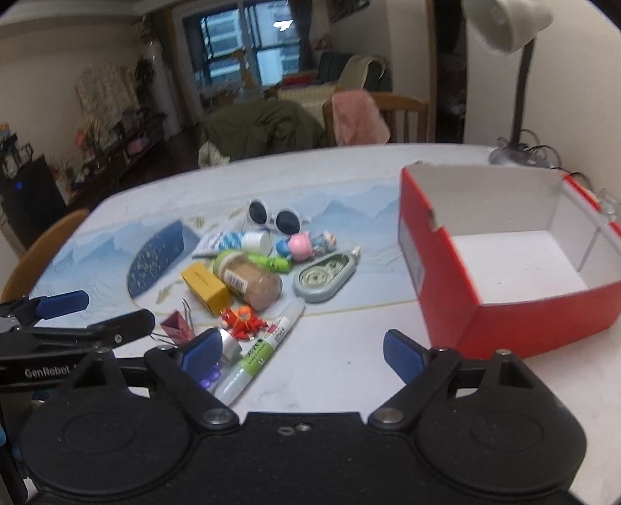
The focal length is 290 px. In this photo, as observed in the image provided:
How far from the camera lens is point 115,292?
385 mm

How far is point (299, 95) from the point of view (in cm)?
226.9

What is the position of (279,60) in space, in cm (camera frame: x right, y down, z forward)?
(-42.5, -337.0, 388.7)

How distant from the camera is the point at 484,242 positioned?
1.157 feet

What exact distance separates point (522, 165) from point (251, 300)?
23.79 inches

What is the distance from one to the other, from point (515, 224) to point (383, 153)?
1.145ft

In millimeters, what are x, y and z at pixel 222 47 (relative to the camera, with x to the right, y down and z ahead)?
(-1381, -3648, 3685)

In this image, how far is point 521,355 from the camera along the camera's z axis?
215 mm

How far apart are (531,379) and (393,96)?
1244 millimetres

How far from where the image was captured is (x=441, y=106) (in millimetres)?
2880

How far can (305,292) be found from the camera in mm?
320

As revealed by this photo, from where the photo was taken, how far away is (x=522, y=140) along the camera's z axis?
68.4 cm

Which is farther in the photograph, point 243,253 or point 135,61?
point 135,61

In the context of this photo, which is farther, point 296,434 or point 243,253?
point 243,253

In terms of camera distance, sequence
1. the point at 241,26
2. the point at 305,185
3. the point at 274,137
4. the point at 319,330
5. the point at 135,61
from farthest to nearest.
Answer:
the point at 241,26 → the point at 135,61 → the point at 274,137 → the point at 305,185 → the point at 319,330

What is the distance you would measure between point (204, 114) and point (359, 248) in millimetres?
5007

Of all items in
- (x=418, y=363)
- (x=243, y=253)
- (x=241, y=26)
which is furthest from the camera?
(x=241, y=26)

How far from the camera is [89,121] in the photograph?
2.354m

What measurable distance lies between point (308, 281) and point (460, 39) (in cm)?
515.3

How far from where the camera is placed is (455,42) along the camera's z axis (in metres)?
3.189

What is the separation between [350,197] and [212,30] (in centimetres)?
508.6

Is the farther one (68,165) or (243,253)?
(68,165)

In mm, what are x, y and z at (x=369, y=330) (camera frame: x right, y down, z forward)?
(66, 67, 288)
